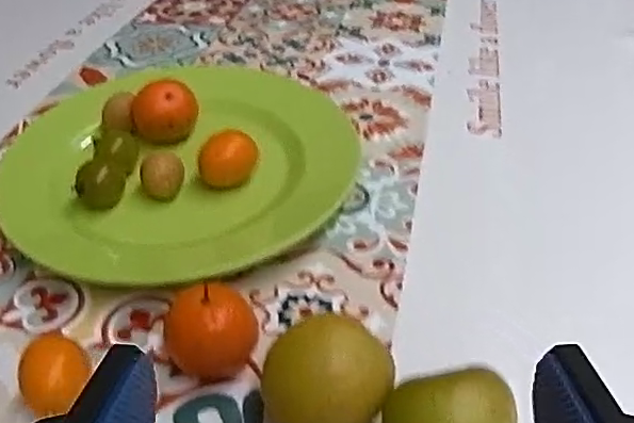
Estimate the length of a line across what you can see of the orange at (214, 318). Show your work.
True span ~ 4.0 cm
Edge pixels: (191, 374), (229, 286)
Apparent span = sqrt((229 - 191)**2 + (374 - 286)**2) = 96 px
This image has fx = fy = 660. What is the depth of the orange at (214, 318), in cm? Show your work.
Depth = focal length * true span / apparent span = 660 * 4.0 / 96 = 27.5 cm
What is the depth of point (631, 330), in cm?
29.7
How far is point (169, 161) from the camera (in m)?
0.36
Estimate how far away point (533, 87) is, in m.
0.50
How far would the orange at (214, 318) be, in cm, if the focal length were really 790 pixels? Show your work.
Depth = focal length * true span / apparent span = 790 * 4.0 / 96 = 32.9 cm
